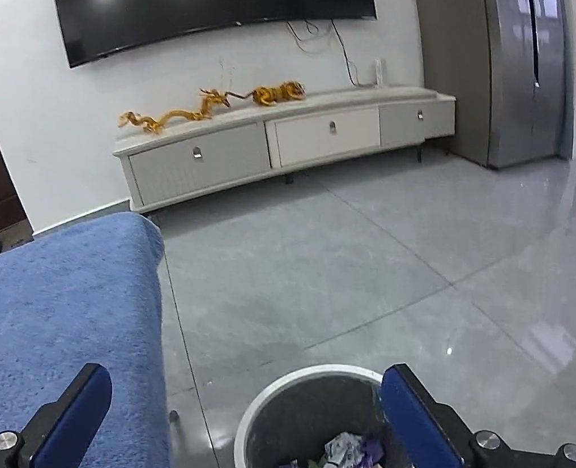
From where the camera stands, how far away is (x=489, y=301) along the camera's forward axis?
35.94 inches

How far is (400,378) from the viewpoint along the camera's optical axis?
0.101 metres

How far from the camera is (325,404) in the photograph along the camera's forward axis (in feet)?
1.609

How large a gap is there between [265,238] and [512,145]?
158.3cm

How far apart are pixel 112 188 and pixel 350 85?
140.0cm

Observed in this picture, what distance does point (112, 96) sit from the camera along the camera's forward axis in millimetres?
1381

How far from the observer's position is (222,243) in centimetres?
133.0

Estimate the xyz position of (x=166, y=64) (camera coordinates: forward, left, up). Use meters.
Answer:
(1.420, 0.536, 0.809)

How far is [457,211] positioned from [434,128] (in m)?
0.665

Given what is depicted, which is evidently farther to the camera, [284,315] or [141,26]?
[141,26]

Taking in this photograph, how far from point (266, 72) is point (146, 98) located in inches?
23.74

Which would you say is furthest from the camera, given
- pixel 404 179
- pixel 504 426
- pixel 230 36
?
pixel 404 179

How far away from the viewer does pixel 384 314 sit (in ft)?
3.018

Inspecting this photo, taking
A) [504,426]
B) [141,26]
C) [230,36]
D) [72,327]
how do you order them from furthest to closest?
[230,36]
[141,26]
[504,426]
[72,327]

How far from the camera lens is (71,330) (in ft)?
0.965

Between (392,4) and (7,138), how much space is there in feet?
7.269

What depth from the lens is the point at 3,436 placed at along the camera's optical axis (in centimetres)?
5.3

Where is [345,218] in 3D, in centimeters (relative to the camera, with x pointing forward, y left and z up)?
(141.1, -23.6, 6.5)

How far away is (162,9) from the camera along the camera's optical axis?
123.0cm

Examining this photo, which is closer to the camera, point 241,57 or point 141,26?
point 141,26

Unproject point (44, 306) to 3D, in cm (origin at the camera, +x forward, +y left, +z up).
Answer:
(33.1, 28.5, -8.0)

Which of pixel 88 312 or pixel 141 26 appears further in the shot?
pixel 141 26

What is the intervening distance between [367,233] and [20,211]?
2193 mm
